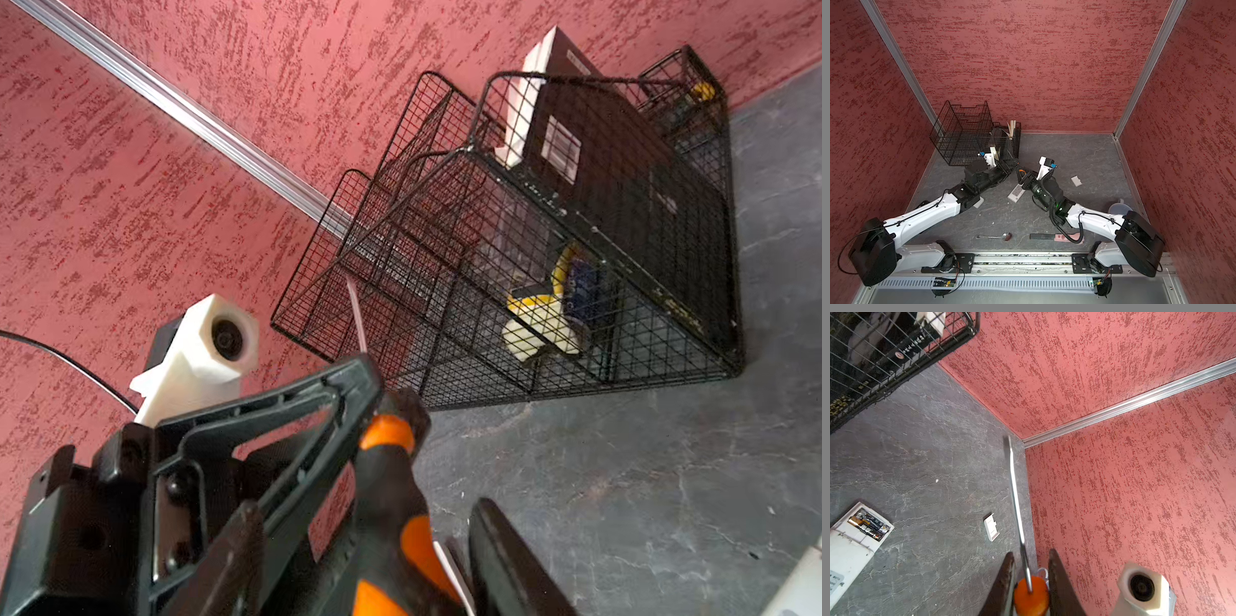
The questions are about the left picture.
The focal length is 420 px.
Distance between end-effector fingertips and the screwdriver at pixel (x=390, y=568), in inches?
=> 0.5
